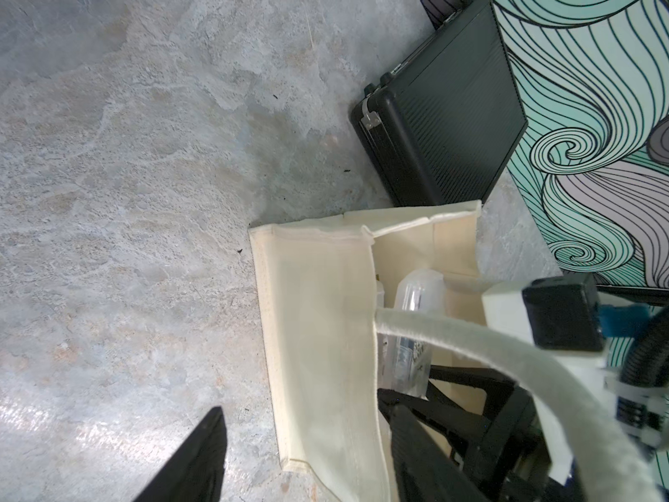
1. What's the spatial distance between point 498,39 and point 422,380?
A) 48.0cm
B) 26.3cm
A)
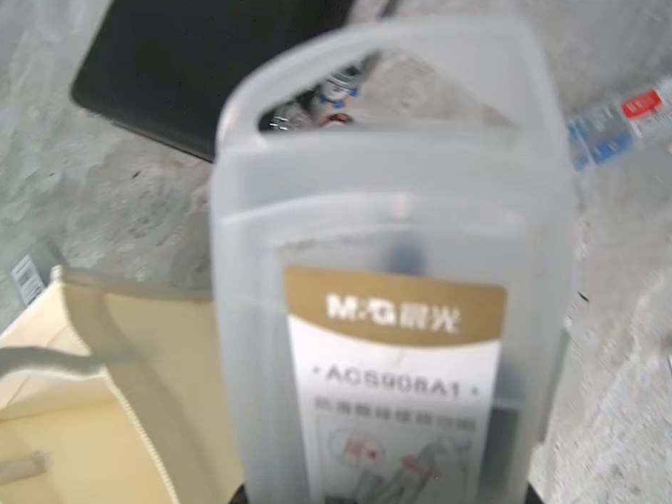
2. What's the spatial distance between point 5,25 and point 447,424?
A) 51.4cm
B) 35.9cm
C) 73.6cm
C)
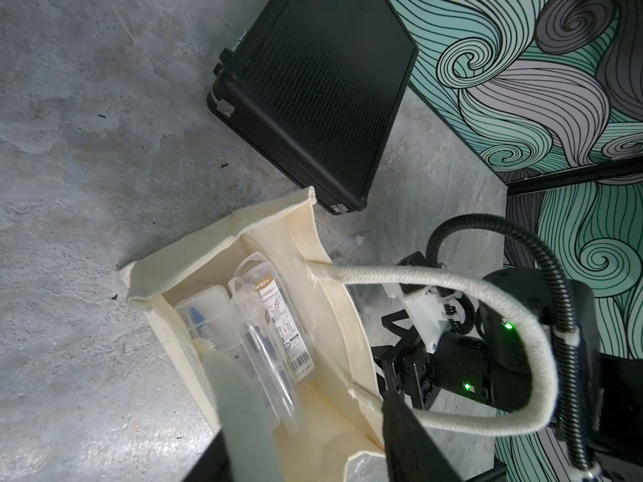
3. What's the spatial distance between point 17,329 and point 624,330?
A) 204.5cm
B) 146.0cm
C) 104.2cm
C)
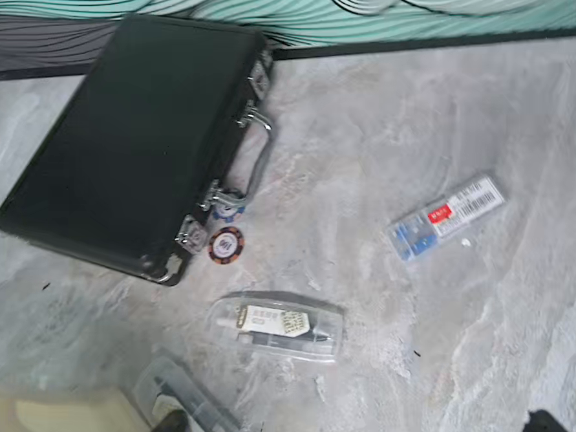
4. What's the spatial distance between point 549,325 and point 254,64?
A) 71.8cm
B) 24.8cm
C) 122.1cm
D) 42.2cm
D)
